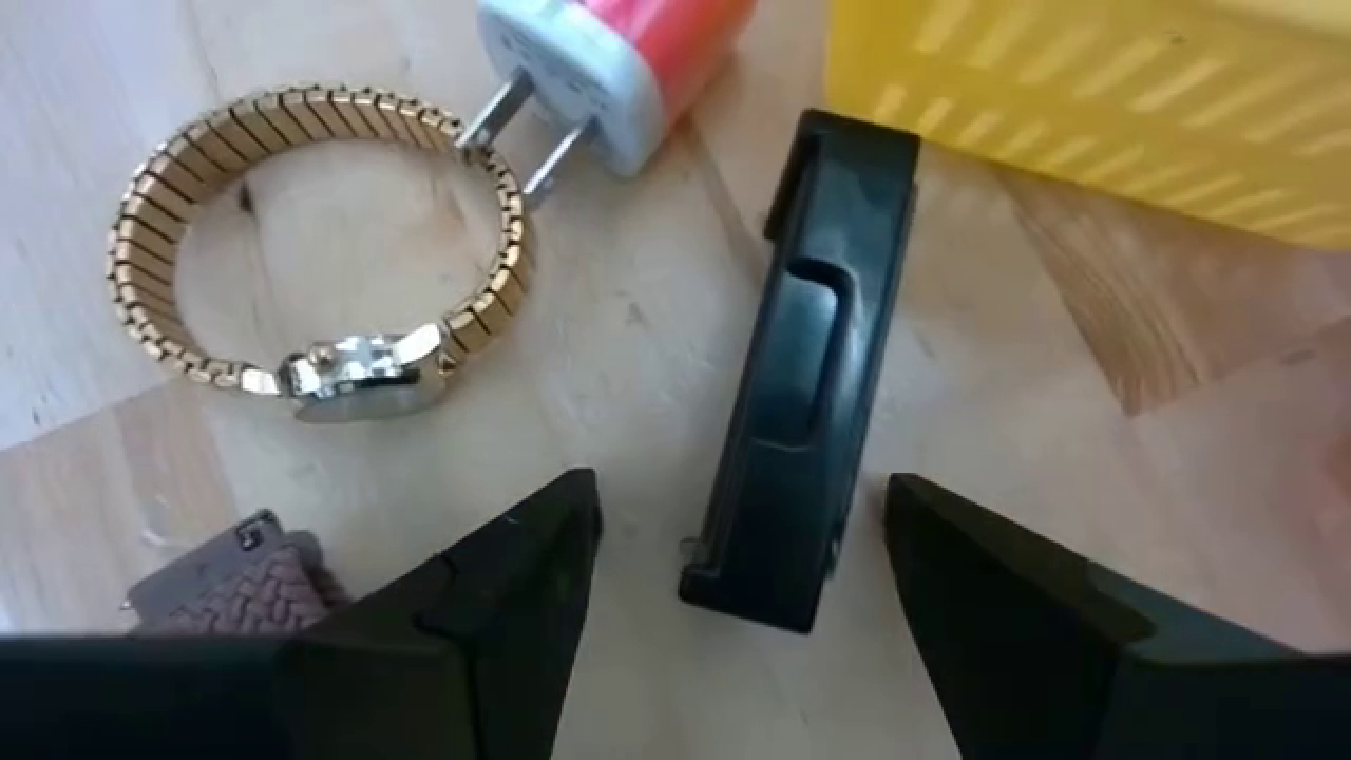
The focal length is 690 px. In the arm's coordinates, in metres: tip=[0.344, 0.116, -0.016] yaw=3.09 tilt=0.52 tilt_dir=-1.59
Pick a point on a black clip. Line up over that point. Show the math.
Black clip: pixel (798, 370)
Spot straight below the gripper: (743, 502)
Error right in the picture ≈ 0.004 m
Error up in the picture ≈ 0.015 m
Picture right, in the arm's axes = (cos(yaw), sin(yaw)) = (cos(3.09), sin(3.09)) = (-0.999, 0.052)
Picture up, in the arm's axes = (-sin(yaw), cos(yaw)) = (-0.052, -0.999)
Move = error right × picture right + error up × picture up = 0.004 × (-0.999, 0.052) + 0.015 × (-0.052, -0.999) = (-0.005, -0.015) m
Goal = tip + move = (0.344, 0.116) + (-0.005, -0.015) = (0.339, 0.101) m
Distance to move = √((-0.005)² + (-0.015)²) = 0.016 m
Lined up to begin with (within 0.02 m)? 0.016 < 0.02, so yes
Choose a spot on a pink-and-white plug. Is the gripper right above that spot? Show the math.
Pink-and-white plug: pixel (613, 62)
Spot straight below the gripper: (743, 502)
Error right in the picture ≈ -0.019 m
Error up in the picture ≈ 0.057 m
Picture right, in the arm's axes = (cos(yaw), sin(yaw)) = (cos(3.09), sin(3.09)) = (-0.999, 0.052)
Picture up, in the arm's axes = (-sin(yaw), cos(yaw)) = (-0.052, -0.999)
Move = error right × picture right + error up × picture up = -0.019 × (-0.999, 0.052) + 0.057 × (-0.052, -0.999) = (0.016, -0.058) m
Goal = tip + move = (0.344, 0.116) + (0.016, -0.058) = (0.360, 0.058) m
Distance to move = √(0.016² + (-0.058)²) = 0.060 m
Lined up (within 0.02 m)? 0.060 ≥ 0.02, so no
